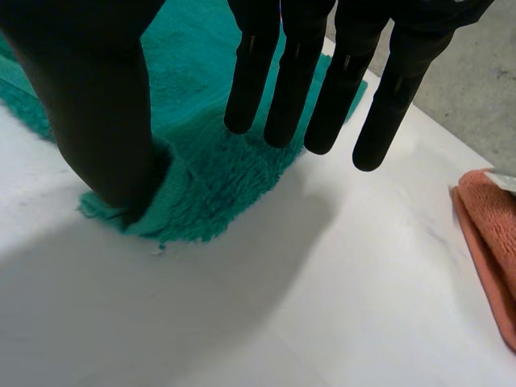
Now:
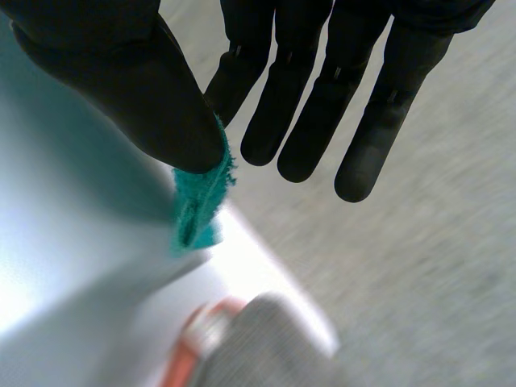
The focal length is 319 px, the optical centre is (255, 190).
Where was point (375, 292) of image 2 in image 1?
out of view
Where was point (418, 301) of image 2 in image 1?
out of view
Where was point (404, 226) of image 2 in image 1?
out of view
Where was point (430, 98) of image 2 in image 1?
out of view
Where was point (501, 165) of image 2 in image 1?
out of view
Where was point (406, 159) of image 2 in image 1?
out of view
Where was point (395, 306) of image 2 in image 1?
out of view
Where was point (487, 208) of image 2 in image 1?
out of view
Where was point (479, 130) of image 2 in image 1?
out of view
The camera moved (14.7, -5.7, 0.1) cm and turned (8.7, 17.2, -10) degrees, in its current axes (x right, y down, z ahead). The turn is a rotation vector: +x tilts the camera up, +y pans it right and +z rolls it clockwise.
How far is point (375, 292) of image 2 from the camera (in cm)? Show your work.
Match in image 1: out of view, so can't triangulate
Estimated depth ≈ 58.0 cm
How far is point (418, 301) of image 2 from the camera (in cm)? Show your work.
Match in image 1: out of view, so can't triangulate
Estimated depth ≈ 56.3 cm
